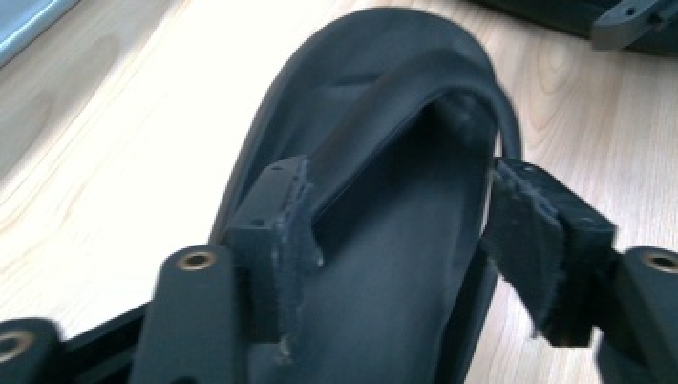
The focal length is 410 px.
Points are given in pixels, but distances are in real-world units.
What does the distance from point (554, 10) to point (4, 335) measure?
30.4 centimetres

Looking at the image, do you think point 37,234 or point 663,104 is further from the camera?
point 663,104

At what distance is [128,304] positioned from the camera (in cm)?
16.5

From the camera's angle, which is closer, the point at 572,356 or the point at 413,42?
the point at 572,356

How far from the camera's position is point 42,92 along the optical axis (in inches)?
7.67

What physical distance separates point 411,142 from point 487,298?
0.082 metres

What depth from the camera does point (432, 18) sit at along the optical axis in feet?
0.750

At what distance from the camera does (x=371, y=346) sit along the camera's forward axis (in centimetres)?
16.8

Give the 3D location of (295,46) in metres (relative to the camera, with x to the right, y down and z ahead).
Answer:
(-0.024, -0.080, 0.228)

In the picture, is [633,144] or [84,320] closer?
[84,320]

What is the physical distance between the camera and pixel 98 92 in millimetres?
199

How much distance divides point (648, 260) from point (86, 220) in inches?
7.48

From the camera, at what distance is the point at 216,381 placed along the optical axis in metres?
0.050

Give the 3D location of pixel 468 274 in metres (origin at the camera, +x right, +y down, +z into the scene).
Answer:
(0.059, 0.037, 0.185)

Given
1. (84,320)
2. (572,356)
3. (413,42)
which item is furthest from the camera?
(413,42)

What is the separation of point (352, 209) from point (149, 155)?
0.095 meters

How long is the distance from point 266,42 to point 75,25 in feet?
0.311

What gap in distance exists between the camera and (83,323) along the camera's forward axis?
0.161m

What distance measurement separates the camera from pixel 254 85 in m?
0.214

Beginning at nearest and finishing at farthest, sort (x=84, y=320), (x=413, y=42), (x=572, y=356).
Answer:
(x=84, y=320), (x=572, y=356), (x=413, y=42)

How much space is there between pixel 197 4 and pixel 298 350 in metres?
0.189

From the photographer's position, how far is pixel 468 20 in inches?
10.19

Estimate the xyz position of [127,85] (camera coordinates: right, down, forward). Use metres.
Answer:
(-0.102, -0.052, 0.203)
